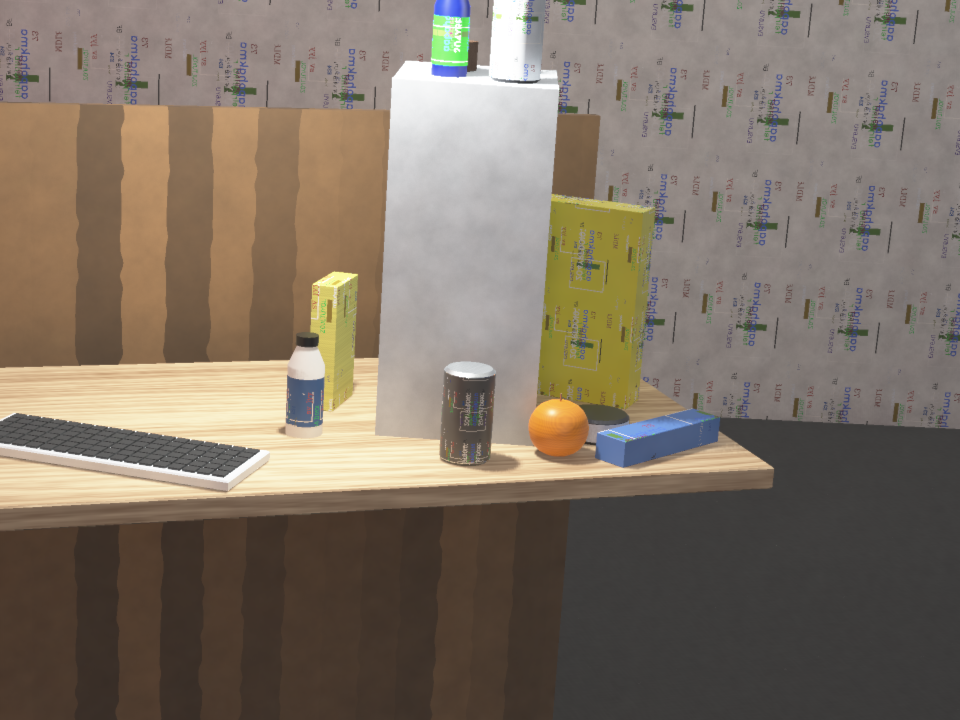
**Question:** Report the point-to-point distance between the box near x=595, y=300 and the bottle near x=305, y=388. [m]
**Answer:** I'd say 0.47 m.

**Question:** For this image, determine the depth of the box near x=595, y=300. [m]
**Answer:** Approximately 2.51 m.

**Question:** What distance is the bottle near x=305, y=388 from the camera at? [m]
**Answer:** About 2.29 m.

